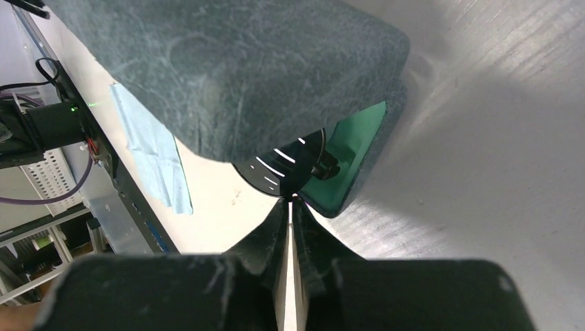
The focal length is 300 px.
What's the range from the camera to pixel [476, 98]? The camera's distance to pixel [476, 98] comes out to 8.9 centimeters.
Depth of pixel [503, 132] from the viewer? As far as I can tell, pixel [503, 132] is 8.8 centimeters from the camera.
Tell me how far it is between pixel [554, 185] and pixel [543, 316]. The 3D distance between pixel [554, 185] and pixel [543, 316] comes to 4.9 centimeters.
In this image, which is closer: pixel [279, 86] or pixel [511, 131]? Looking at pixel [279, 86] and pixel [511, 131], the camera sits closer to pixel [279, 86].
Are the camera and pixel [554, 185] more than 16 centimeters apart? Nope.
